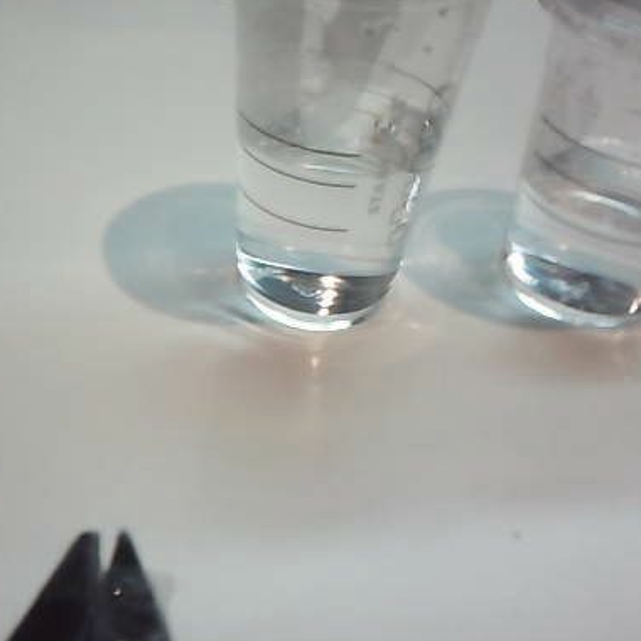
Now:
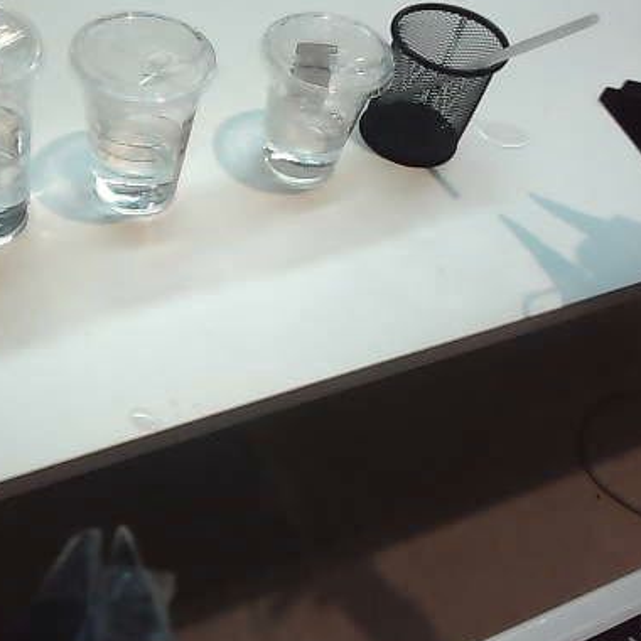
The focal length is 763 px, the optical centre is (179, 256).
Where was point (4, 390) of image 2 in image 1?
[341, 617]
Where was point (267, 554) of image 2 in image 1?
out of view
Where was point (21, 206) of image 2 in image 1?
[389, 265]
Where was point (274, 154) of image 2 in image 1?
out of view
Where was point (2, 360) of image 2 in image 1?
[338, 545]
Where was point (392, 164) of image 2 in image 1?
out of view
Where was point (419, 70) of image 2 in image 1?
out of view
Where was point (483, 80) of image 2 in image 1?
out of view
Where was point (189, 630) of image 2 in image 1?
out of view
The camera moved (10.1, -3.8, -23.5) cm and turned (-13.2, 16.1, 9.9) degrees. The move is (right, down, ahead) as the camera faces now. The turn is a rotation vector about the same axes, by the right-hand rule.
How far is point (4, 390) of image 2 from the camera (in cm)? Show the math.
In image 1: (341, 617)
Lens distortion: small
With the camera's turn undone = (341, 617) rotated by (13.2, -16.1, -9.9) degrees = (160, 402)
Parallax in x = 160 - 4 = 156 px
Pixels from centre = 160 - 179 = -19 px
Depth = (focal length * move right - pixels from centre * move ahead) / parallax = (763 * 10.1 - (-19) * (-23.5)) / 156 = (7706.3 - 446.5) / 156 = 7259.8 / 156 = 46.5 cm
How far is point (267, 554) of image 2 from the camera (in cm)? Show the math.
In image 1: out of view, so can't triangulate
Estimated depth: about 116.3 cm
